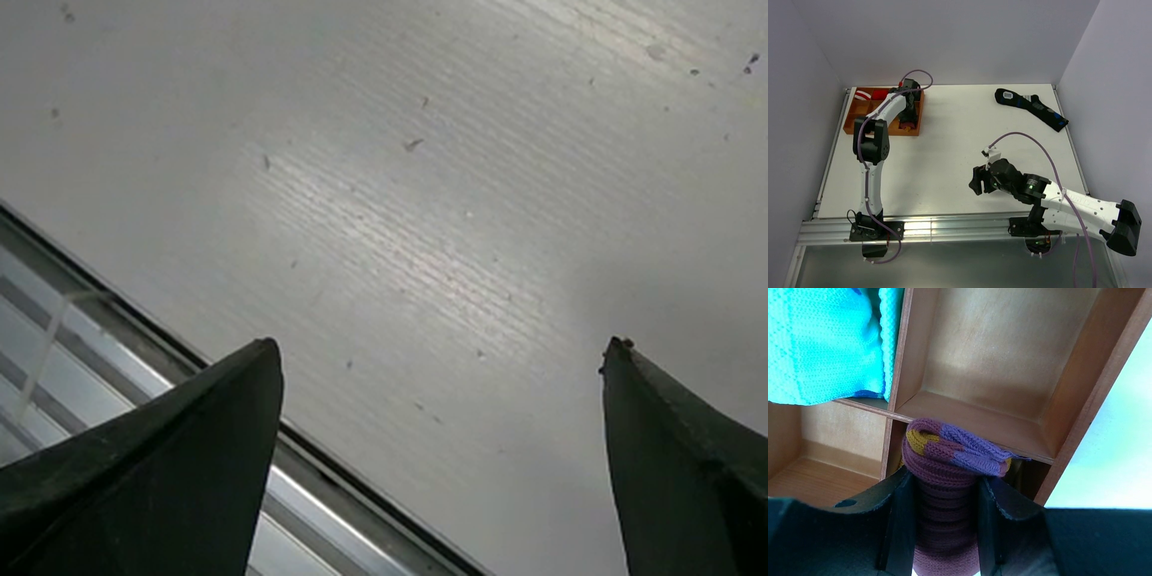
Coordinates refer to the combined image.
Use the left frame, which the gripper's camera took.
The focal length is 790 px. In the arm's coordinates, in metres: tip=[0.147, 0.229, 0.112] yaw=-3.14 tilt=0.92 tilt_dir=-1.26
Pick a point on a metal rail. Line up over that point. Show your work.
Metal rail: pixel (113, 389)
Going straight down, the gripper lands at: (575, 319)
Offset right in the picture: about -0.183 m
Offset up in the picture: about -0.034 m
Picture right, in the arm's axes = (cos(yaw), sin(yaw)) = (cos(-3.14), sin(-3.14)) = (-1.000, -0.002)
Picture up, in the arm's axes = (-sin(yaw), cos(yaw)) = (0.002, -1.000)
Move = offset right * picture right + offset up * picture up = -0.183 * (-1.000, -0.002) + (-0.034) * (0.002, -1.000) = (0.183, 0.034) m
New position = tip + move = (0.147, 0.229) + (0.183, 0.034) = (0.330, 0.263) m
Distance to move = sqrt(0.183^2 + 0.034^2) = 0.186 m
Lined up to begin with (within 0.02 m)? 0.186 >= 0.02, so no
